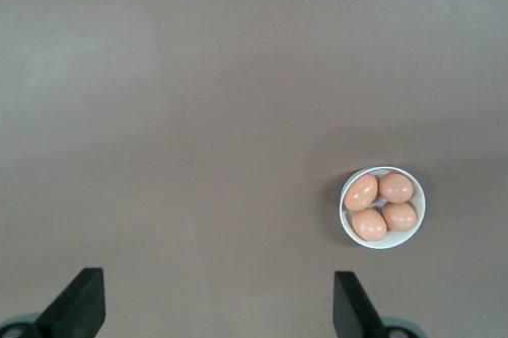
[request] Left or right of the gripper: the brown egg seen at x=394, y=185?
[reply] right
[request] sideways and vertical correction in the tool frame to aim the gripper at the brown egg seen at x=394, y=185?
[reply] Right by 21.4 cm / down by 5.0 cm.
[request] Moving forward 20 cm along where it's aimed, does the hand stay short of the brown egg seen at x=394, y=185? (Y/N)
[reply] Y.
